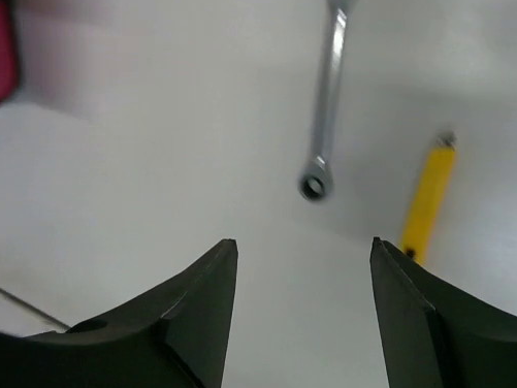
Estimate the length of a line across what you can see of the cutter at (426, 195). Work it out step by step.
True size: about 1.5 cm
Edges: (415, 192), (442, 200)
Size in pixels = sqrt((442 - 415)^2 + (200 - 192)^2) = 28 px
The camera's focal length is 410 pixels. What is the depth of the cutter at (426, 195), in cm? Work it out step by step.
Distance = focal length * true size / size in pixels = 410 * 1.5 / 28 = 22.0 cm
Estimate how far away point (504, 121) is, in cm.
20.6
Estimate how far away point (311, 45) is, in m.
0.24
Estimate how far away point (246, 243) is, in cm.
31.1
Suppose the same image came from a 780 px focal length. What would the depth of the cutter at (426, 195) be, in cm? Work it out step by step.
Distance = focal length * true size / size in pixels = 780 * 1.5 / 28 = 41.8 cm
